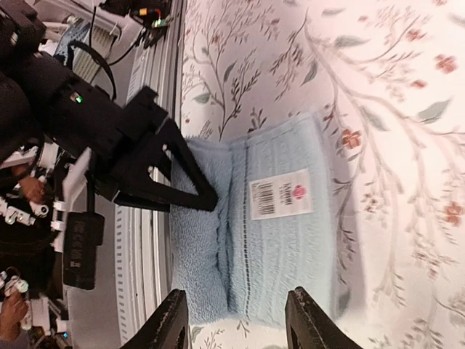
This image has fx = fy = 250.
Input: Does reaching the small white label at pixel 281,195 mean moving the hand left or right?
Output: right
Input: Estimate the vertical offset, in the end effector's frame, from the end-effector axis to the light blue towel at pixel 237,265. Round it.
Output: 6 centimeters down
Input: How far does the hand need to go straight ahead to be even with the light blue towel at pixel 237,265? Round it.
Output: 8 centimeters
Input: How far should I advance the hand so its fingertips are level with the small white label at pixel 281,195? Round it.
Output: 9 centimeters
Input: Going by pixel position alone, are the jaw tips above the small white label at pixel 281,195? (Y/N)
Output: N
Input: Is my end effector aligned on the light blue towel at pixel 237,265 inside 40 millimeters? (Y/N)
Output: N
